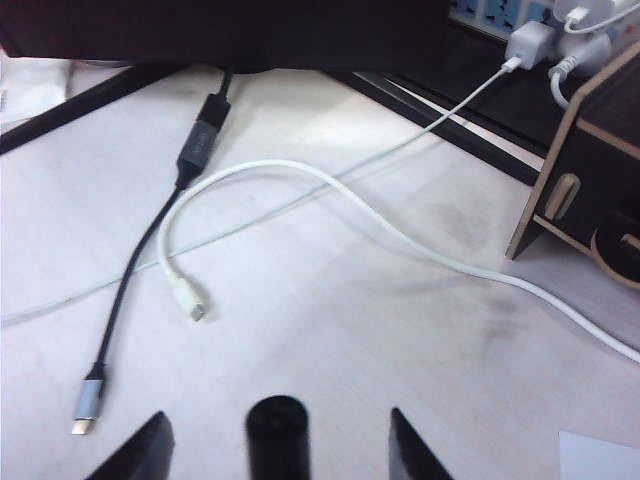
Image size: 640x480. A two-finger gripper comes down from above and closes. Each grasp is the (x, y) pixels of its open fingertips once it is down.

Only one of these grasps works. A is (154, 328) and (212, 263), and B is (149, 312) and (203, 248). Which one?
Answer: A

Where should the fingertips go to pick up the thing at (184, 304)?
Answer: [[156, 304], [202, 272]]

